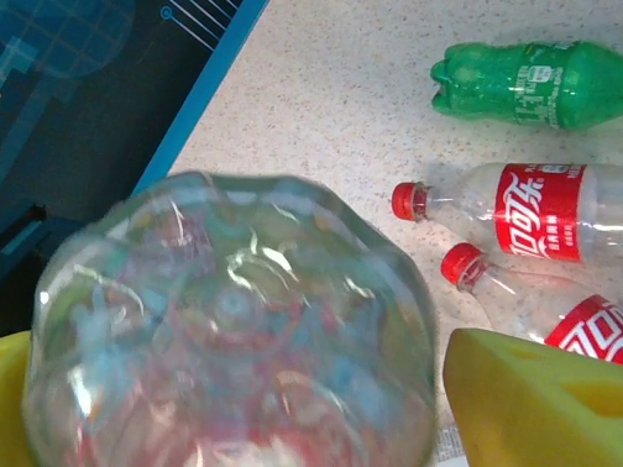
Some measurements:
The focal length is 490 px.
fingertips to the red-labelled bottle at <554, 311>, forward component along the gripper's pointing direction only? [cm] 13.8 cm
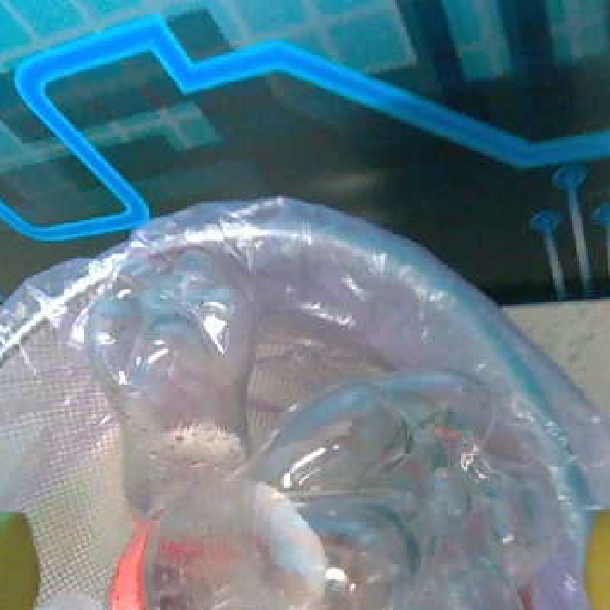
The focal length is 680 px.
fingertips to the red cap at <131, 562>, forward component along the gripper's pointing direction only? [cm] 8.9 cm
